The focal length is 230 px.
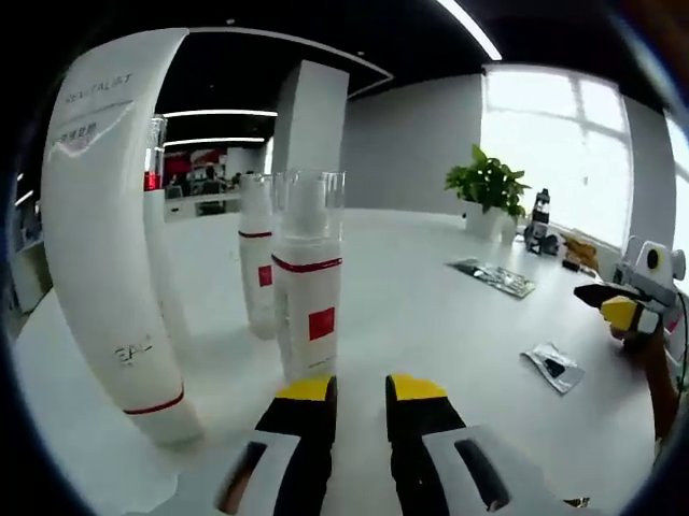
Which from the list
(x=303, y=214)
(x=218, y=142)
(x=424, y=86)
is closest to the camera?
(x=303, y=214)

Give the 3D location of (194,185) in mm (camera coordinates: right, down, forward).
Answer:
(-2810, -1511, 3036)

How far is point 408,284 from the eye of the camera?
291 millimetres

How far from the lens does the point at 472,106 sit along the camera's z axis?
5.841ft

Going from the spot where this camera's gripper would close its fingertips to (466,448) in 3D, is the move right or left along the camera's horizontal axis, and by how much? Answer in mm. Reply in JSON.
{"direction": "right", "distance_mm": 37}

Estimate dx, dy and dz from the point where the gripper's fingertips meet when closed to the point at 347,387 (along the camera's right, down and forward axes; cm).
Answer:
(-0.3, 2.2, 0.6)

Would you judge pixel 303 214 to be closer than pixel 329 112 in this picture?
Yes

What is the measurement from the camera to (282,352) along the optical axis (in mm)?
115

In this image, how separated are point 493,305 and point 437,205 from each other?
2.45 metres

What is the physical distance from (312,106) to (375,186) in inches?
57.03

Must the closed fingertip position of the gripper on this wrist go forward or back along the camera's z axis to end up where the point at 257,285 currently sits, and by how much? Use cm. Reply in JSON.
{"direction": "forward", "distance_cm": 2.6}

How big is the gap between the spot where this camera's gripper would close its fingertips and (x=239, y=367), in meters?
0.08

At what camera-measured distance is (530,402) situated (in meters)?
0.11

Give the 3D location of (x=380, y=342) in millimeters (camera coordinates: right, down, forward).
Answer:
(20, 56, 177)

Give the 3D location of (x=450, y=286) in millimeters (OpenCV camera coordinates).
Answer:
(130, 20, 296)

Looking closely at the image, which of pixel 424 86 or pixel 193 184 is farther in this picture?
pixel 193 184

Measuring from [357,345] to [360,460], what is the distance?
94 millimetres

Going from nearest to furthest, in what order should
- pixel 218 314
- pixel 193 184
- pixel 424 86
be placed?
pixel 218 314 → pixel 424 86 → pixel 193 184

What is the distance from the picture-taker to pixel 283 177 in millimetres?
87

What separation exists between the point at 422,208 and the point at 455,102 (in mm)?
1412

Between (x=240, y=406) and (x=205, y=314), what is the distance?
0.11m

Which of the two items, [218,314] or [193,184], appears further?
[193,184]

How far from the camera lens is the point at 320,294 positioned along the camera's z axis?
100mm

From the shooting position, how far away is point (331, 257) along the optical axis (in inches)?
3.84

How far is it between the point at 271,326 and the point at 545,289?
1.448 feet

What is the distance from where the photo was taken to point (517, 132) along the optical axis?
1.52 meters

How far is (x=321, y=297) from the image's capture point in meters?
0.10
